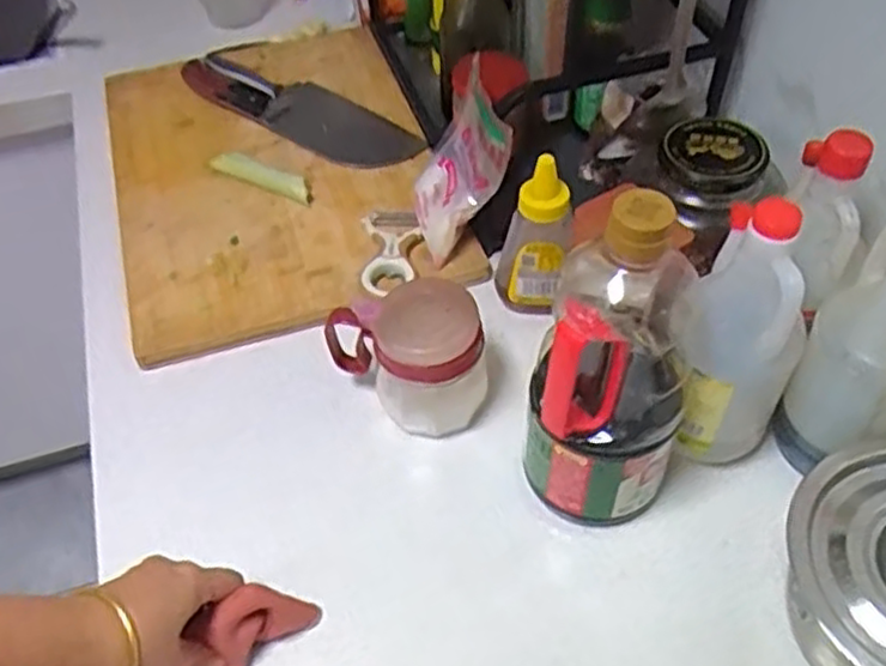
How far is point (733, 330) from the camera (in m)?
0.529
